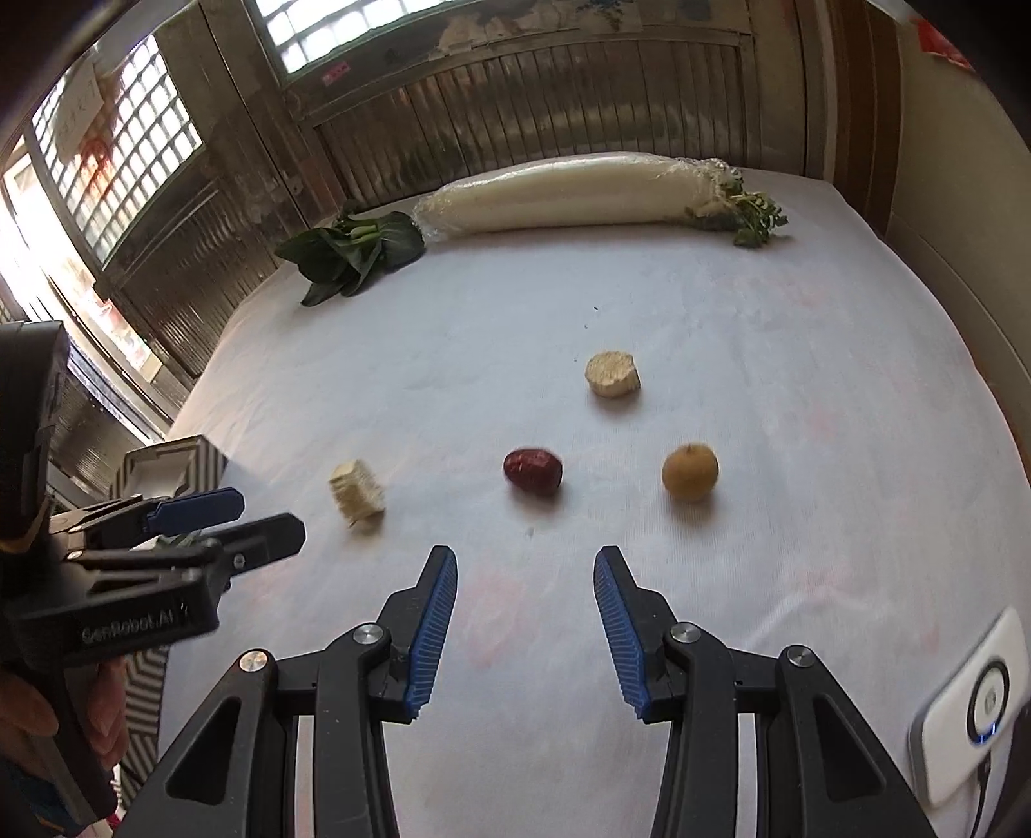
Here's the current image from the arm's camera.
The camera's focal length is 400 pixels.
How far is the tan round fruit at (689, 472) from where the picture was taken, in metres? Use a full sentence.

Looking through the camera, the tan round fruit at (689, 472) is about 0.153 metres away.

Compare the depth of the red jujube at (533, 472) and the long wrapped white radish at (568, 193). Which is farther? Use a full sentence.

Given the red jujube at (533, 472) and the long wrapped white radish at (568, 193), the farther one from the lens is the long wrapped white radish.

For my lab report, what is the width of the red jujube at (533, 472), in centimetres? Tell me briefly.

The width of the red jujube at (533, 472) is 2.9 centimetres.

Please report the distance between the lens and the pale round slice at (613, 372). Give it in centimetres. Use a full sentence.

The range from the camera to the pale round slice at (613, 372) is 19.8 centimetres.

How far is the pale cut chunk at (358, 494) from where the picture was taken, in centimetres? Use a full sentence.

The pale cut chunk at (358, 494) is at a depth of 19.0 centimetres.

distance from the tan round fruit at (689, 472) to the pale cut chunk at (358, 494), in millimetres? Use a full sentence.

The distance from the tan round fruit at (689, 472) to the pale cut chunk at (358, 494) is 157 millimetres.

